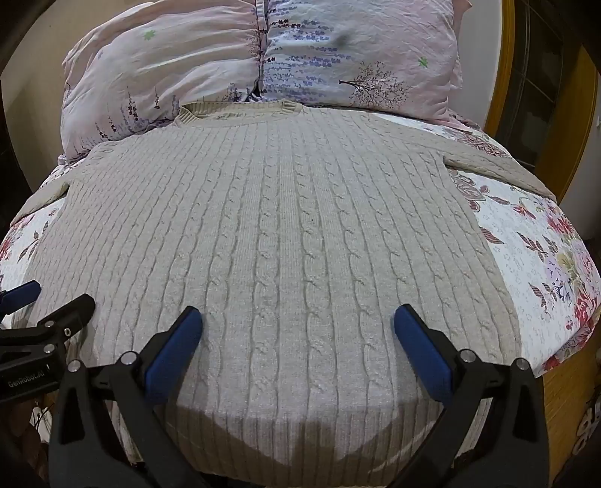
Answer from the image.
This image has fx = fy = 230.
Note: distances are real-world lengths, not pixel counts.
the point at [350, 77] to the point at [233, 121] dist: 22.6 cm
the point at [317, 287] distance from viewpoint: 12.0 cm
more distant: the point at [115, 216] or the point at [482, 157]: the point at [482, 157]
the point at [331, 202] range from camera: 16.6 cm
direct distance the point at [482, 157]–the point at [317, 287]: 33.9 cm
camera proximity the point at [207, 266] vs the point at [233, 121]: the point at [207, 266]
